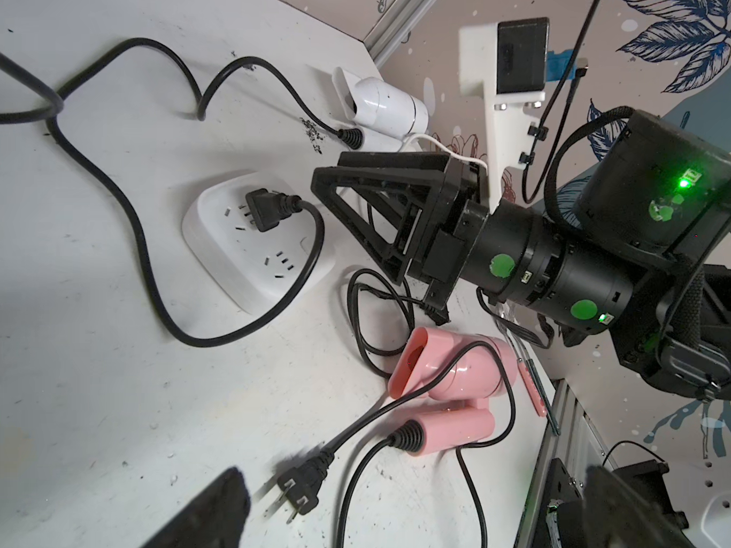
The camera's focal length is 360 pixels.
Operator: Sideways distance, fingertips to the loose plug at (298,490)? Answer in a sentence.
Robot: With respect to the gripper tips, the lateral displacement of the loose plug at (298,490) is 2.8 inches to the left.
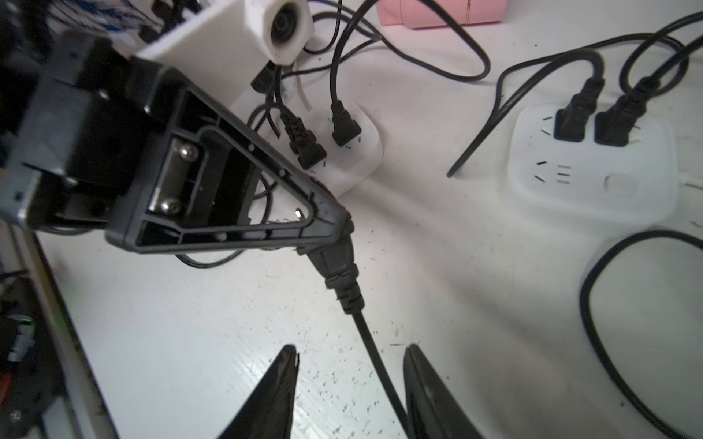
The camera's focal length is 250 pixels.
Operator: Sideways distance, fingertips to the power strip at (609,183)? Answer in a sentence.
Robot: With respect to the gripper tips, the lateral displacement of the power strip at (609,183) is 7.0 inches to the right.
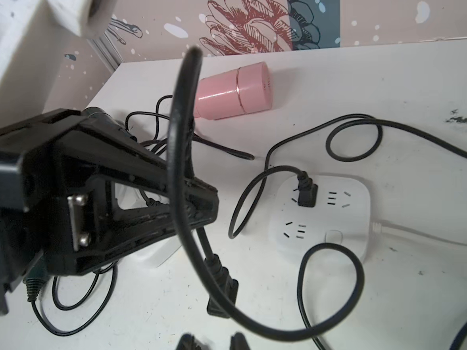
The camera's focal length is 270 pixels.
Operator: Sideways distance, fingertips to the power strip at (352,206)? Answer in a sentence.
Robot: With respect to the gripper tips, the lateral displacement of the power strip at (352,206) is 5.7 inches to the right.
